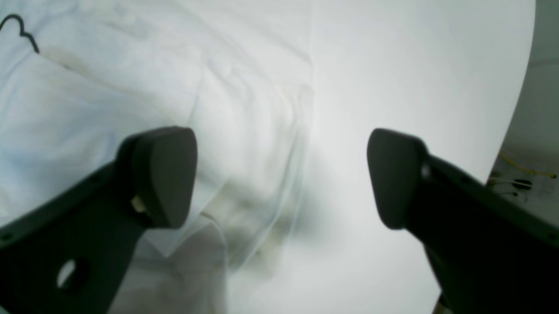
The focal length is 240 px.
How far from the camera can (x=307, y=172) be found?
21.8 centimetres

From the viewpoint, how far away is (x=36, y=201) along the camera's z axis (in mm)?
163

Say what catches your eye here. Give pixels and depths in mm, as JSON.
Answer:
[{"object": "T-shirt", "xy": [109, 109], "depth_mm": 171}]

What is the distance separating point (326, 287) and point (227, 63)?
0.22m

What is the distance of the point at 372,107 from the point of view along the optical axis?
0.23m

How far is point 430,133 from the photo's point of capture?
0.809ft

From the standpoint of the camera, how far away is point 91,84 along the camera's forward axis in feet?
0.57

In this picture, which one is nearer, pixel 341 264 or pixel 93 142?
pixel 93 142

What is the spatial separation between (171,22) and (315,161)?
0.534ft

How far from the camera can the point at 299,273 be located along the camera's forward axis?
22.5 cm

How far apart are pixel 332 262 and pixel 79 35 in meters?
0.28

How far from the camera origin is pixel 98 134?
0.17 meters

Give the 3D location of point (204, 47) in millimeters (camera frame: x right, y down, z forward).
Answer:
(-60, -87, 188)

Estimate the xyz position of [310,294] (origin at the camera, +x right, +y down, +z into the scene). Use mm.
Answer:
(29, 132, 229)

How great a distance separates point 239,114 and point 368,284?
208mm

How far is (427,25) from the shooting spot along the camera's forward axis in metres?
0.24

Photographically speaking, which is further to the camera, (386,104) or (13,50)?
(386,104)
